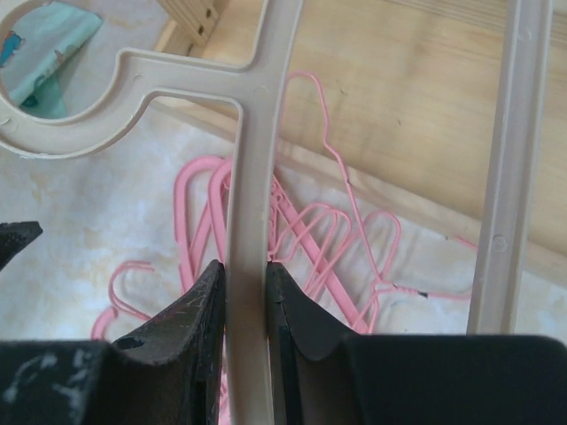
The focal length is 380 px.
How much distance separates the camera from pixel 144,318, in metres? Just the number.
0.442

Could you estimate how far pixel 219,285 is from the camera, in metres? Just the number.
0.118

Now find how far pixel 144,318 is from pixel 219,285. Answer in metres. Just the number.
0.370

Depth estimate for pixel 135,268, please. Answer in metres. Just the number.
0.458

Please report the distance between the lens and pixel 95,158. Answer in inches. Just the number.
19.5

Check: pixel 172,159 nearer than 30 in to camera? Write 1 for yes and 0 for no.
1

